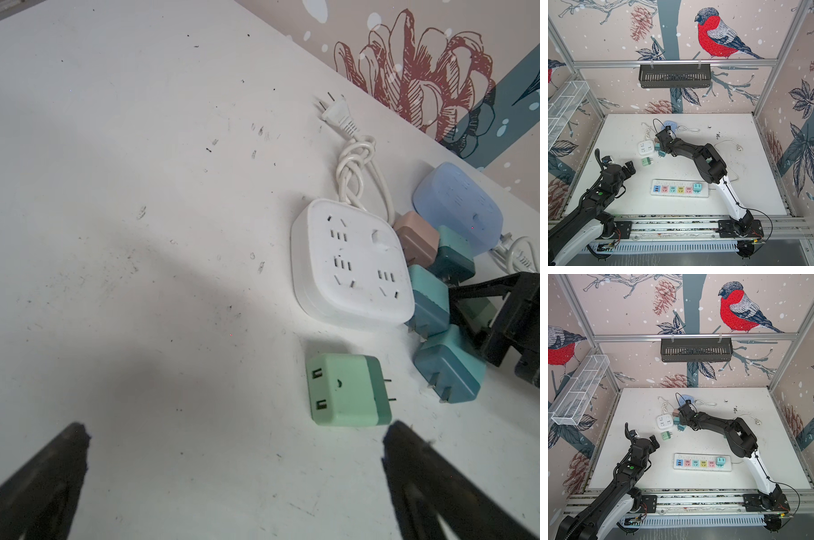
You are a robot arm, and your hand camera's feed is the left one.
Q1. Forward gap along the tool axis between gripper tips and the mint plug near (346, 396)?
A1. 0.07m in the pointing direction.

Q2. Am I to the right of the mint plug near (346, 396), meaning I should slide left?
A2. no

